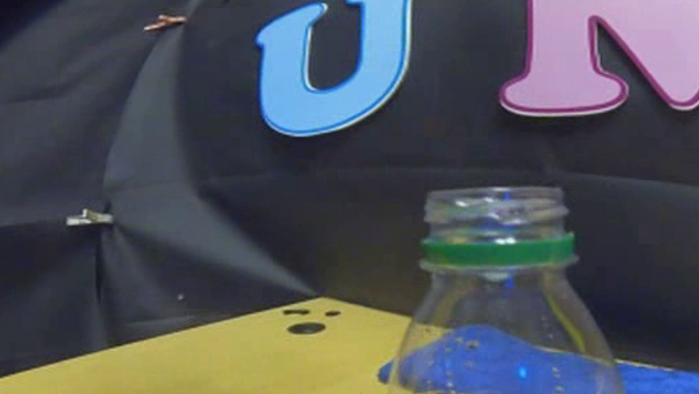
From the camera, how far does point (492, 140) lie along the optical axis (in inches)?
18.76

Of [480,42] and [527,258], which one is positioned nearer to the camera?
[527,258]

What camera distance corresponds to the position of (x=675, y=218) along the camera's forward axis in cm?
34.0

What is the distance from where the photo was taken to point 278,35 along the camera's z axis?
28.49 inches

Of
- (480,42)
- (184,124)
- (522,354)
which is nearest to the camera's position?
(522,354)

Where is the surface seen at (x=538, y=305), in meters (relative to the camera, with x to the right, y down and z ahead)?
(0.039, 0.025, 0.082)

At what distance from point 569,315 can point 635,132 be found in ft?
1.223

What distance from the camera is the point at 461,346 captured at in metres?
0.084

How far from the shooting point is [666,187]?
345 millimetres

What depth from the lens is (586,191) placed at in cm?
40.4

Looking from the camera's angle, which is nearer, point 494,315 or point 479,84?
point 494,315

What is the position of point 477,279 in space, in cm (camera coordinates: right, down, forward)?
(2.7, 1.9, 8.7)

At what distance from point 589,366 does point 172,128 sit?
2.867ft

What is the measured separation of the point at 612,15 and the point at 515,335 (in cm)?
43.0

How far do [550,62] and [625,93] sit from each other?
3.46 inches

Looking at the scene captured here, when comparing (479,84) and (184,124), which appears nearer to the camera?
(479,84)

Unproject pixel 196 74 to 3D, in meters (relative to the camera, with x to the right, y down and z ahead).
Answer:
(-0.309, -0.288, 0.799)

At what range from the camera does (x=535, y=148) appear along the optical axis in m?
0.441

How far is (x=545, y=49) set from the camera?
419 millimetres

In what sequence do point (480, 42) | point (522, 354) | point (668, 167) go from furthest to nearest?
point (480, 42) → point (668, 167) → point (522, 354)

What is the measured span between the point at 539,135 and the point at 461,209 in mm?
393

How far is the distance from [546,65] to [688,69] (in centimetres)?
14.4

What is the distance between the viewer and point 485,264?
8.4cm
